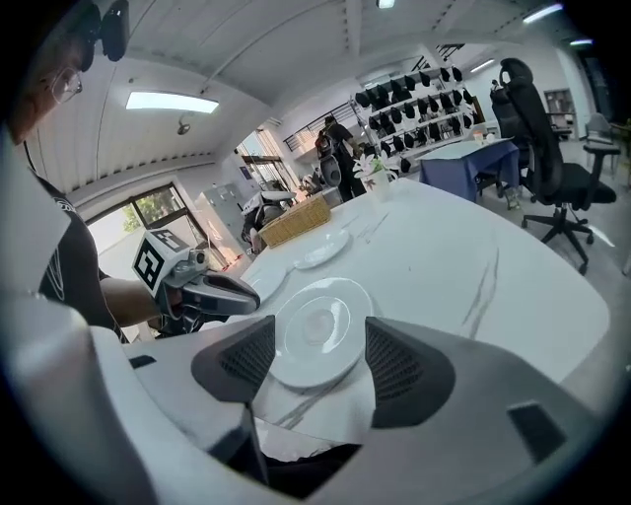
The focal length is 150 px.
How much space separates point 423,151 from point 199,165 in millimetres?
4420

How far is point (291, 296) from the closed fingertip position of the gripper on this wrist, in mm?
173

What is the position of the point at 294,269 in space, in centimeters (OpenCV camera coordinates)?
(-5.9, 5.6, 35.8)

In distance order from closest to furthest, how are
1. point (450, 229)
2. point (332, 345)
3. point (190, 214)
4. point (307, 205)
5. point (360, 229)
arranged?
point (332, 345) < point (450, 229) < point (360, 229) < point (307, 205) < point (190, 214)

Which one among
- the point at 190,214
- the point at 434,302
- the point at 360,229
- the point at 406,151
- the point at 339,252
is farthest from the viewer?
the point at 190,214

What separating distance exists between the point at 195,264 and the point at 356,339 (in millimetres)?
246

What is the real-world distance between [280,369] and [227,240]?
3.014 meters

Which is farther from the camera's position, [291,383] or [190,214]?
[190,214]

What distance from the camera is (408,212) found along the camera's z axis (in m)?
0.300

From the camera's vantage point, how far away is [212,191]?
2368mm

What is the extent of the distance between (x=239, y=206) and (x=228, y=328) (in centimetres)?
337.4

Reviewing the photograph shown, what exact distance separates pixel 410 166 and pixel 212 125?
3616 millimetres

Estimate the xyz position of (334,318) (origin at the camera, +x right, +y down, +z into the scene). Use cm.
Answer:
(2.1, 9.2, 18.0)

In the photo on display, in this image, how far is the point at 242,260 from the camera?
8.767ft

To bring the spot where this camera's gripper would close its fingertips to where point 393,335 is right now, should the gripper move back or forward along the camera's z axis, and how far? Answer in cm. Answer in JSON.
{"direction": "back", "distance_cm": 4.3}

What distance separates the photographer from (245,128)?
2610mm

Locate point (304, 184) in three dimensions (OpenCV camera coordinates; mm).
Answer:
(-345, -1499, 3442)

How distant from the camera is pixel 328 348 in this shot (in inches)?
5.76

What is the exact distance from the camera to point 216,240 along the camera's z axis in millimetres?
2670

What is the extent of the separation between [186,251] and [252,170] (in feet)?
15.526

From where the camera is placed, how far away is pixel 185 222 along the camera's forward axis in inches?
92.60

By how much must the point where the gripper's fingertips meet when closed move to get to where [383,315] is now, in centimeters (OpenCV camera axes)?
(7.8, 2.3, 4.2)

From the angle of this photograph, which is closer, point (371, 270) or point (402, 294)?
point (402, 294)

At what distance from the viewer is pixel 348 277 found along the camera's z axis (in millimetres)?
234

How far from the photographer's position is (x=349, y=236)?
35.1 centimetres

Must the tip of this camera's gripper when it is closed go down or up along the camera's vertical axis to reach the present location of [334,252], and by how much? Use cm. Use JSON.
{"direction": "up", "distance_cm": 4.2}

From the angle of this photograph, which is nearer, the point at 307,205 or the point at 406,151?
the point at 307,205
